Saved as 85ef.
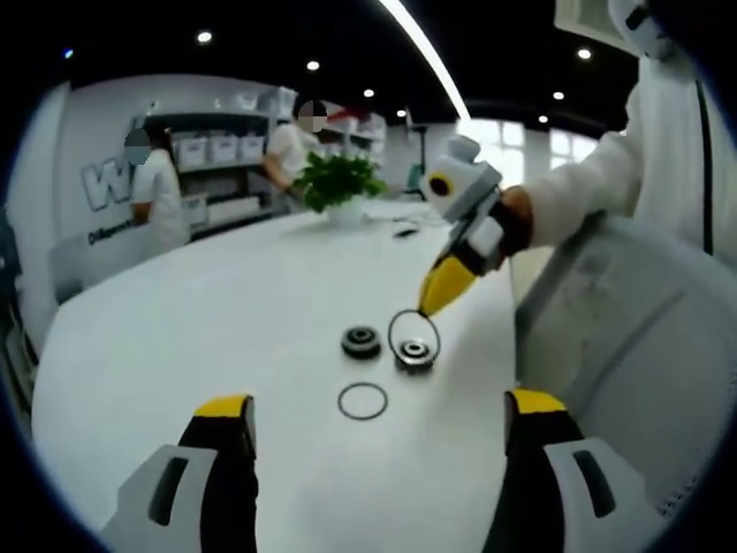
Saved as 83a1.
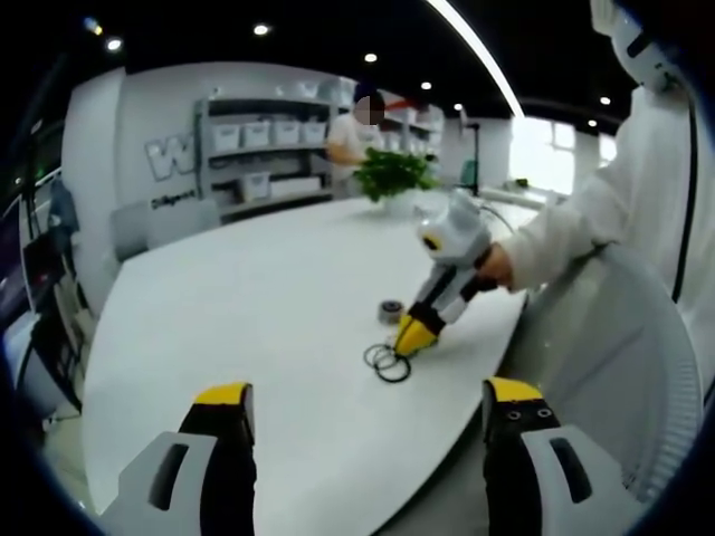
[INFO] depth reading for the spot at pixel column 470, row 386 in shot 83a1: 0.231 m
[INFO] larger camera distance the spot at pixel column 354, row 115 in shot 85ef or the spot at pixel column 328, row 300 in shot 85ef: the spot at pixel column 354, row 115 in shot 85ef
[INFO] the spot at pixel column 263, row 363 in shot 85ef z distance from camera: 0.240 m
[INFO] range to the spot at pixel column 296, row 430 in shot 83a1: 0.189 m
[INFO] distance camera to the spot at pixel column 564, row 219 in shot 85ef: 0.218 m
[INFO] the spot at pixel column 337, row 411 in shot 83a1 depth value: 0.213 m
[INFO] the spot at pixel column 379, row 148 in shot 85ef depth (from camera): 4.340 m
